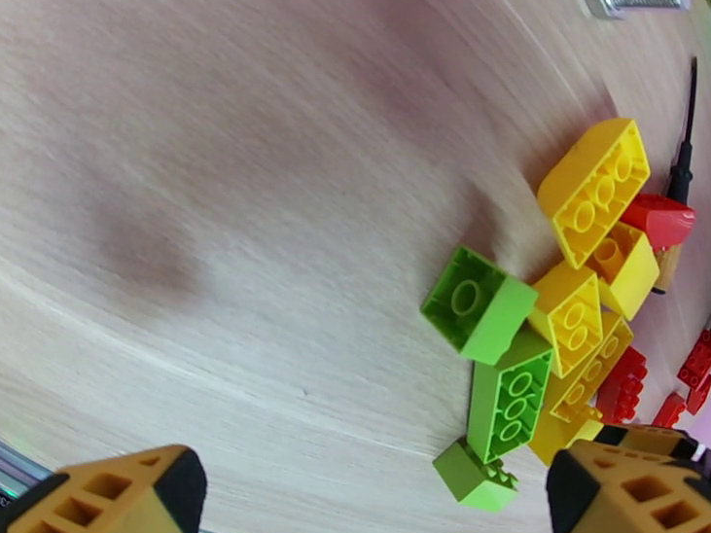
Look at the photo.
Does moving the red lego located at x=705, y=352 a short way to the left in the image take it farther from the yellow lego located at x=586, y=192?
No.
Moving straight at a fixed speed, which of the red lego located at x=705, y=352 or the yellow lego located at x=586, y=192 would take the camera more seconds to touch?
The red lego.
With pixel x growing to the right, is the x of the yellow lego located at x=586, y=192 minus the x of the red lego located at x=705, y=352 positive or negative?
Negative.
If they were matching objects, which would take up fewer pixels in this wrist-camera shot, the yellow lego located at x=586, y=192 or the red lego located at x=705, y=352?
The red lego.
